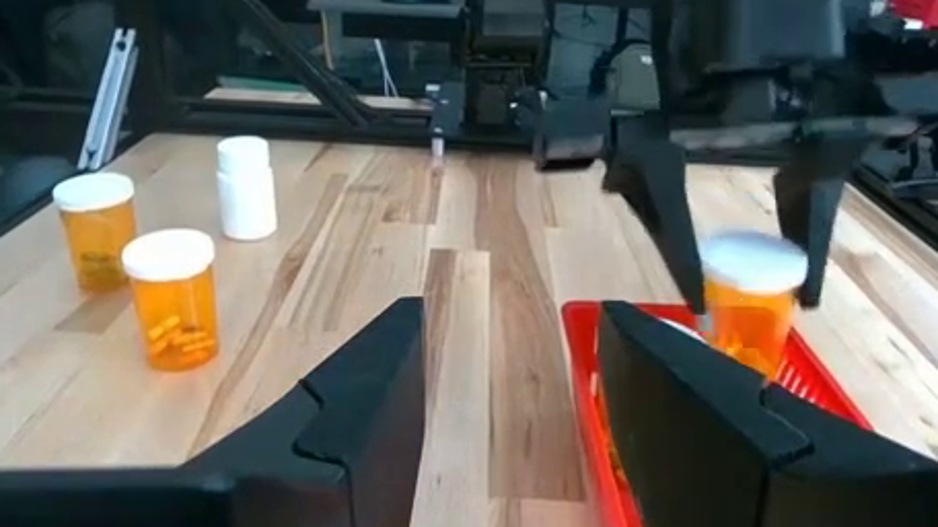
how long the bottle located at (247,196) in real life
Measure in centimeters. Somewhere around 7.6 cm.
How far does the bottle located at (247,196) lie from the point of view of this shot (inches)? It's roughly 19.2 in from the lens.
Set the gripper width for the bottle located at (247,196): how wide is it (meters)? Maybe 0.039 m.
